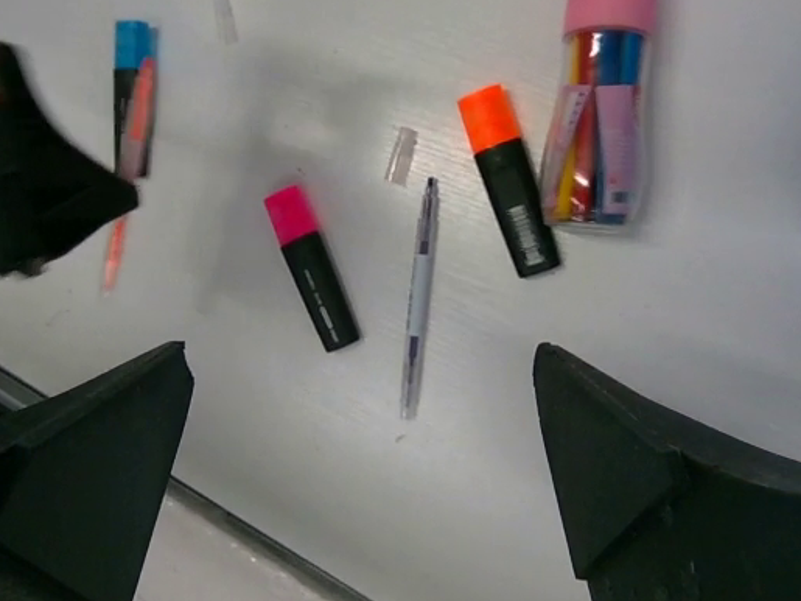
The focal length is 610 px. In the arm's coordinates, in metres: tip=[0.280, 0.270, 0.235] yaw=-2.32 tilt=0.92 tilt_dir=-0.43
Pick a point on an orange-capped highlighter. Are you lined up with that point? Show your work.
Orange-capped highlighter: pixel (500, 151)
Going straight down, the gripper lands at: (522, 310)
Offset right in the image ~ -0.008 m
Offset up in the image ~ 0.085 m
Image right, in the arm's axes = (cos(yaw), sin(yaw)) = (cos(-2.32), sin(-2.32)) = (-0.681, -0.732)
Image up, in the arm's axes = (-sin(yaw), cos(yaw)) = (0.732, -0.681)
Move = offset right * image right + offset up * image up = -0.008 * (-0.681, -0.732) + 0.085 * (0.732, -0.681) = (0.068, -0.052) m
Target = tip + move = (0.280, 0.270) + (0.068, -0.052) = (0.348, 0.218) m
Distance to move = sqrt(0.068**2 + (-0.052)**2) = 0.086 m
Lined up (within 0.02 m)? 0.086 >= 0.02, so no
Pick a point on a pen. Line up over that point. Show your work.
Pen: pixel (420, 293)
Going straight down, the gripper lands at: (522, 310)
Offset right in the image ~ -0.058 m
Offset up in the image ~ 0.008 m
Image right, in the arm's axes = (cos(yaw), sin(yaw)) = (cos(-2.32), sin(-2.32)) = (-0.681, -0.732)
Image up, in the arm's axes = (-sin(yaw), cos(yaw)) = (0.732, -0.681)
Move = offset right * image right + offset up * image up = -0.058 * (-0.681, -0.732) + 0.008 * (0.732, -0.681) = (0.045, 0.037) m
Target = tip + move = (0.280, 0.270) + (0.045, 0.037) = (0.325, 0.307) m
Distance to move = sqrt(0.045**2 + 0.037**2) = 0.058 m
Lined up before the move (within 0.02 m)? 0.058 >= 0.02, so no
